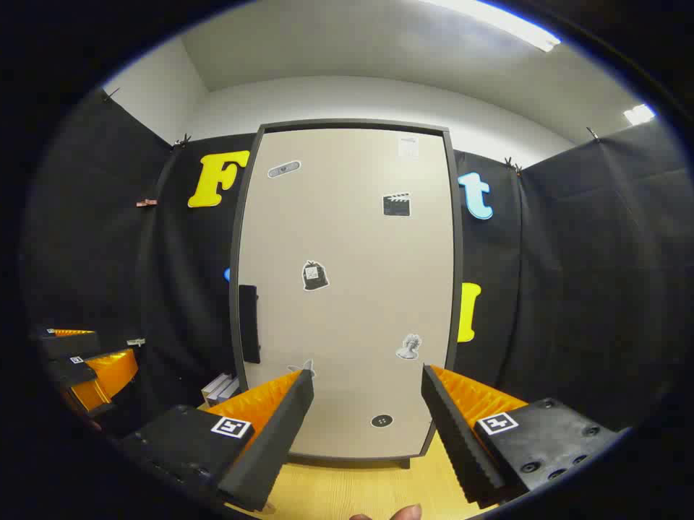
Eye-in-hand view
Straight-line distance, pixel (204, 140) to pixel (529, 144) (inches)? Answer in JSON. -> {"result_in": 81.6}
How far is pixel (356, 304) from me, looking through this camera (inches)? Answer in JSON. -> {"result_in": 13.8}
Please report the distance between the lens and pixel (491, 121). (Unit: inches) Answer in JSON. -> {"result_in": 44.0}
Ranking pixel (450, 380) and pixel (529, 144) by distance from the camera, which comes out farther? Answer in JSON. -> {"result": "pixel (529, 144)"}
